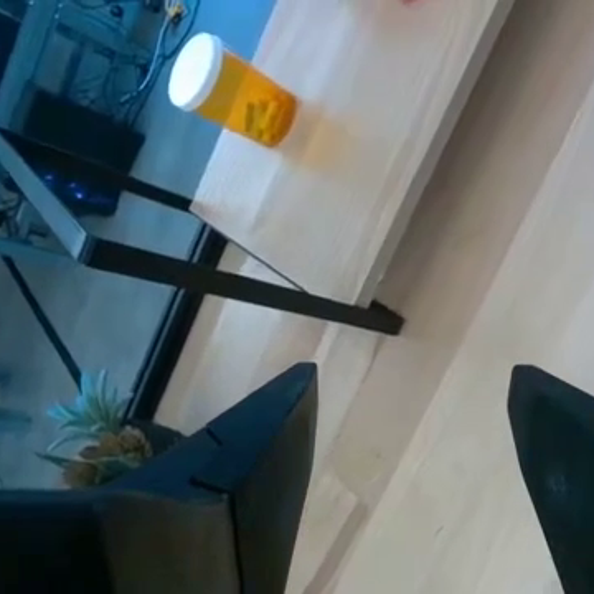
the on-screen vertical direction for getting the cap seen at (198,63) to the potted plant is down
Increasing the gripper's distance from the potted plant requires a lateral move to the right.
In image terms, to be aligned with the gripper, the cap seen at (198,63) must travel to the right.
